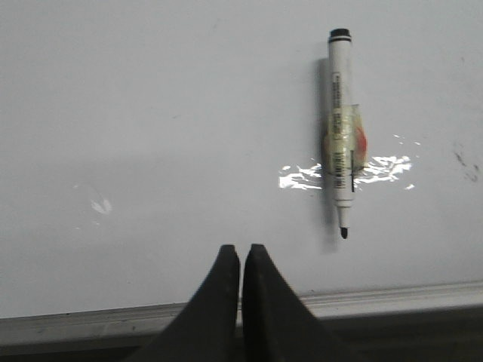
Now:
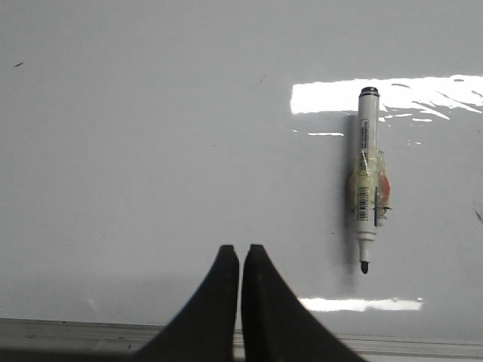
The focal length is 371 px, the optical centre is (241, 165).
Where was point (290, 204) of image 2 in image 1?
[266, 171]
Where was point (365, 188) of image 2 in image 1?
[341, 154]
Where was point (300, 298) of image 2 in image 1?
[285, 260]
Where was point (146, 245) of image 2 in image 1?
[128, 233]
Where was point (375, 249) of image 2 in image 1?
[354, 203]
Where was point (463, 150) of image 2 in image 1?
[446, 84]
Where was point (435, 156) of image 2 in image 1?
[415, 96]
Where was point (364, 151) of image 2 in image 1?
[337, 111]
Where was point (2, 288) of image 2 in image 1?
[2, 291]
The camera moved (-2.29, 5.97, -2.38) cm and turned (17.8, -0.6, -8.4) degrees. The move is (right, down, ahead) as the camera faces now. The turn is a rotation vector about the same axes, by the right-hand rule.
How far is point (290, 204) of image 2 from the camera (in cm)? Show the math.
In image 1: (266, 171)
Lens distortion: small
With the camera's turn undone = (266, 171) rotated by (-17.8, 0.6, 8.4) degrees = (261, 295)
Parallax in y = 295 − 204 = 91 px
Pixels from centre = 295 − 165 = 130 px
Depth = (focal length × move down − pixels from centre × move ahead) ÷ parallax = (371 × 5.97 − 130 × (-2.38)) ÷ 91 = (2214.87 − (-309.4)) ÷ 91 = 2524.27 ÷ 91 = 27.7 cm
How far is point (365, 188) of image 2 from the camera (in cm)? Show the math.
In image 1: (341, 154)
Lens distortion: small
With the camera's turn undone = (341, 154) rotated by (-17.8, 0.6, 8.4) degrees = (342, 288)
Parallax in y = 288 − 188 = 100 px
Pixels from centre = 288 − 165 = 123 px
Depth = (focal length × move down − pixels from centre × move ahead) ÷ parallax = (371 × 5.97 − 123 × (-2.38)) ÷ 100 = (2214.87 − (-292.74)) ÷ 100 = 2507.61 ÷ 100 = 25.1 cm
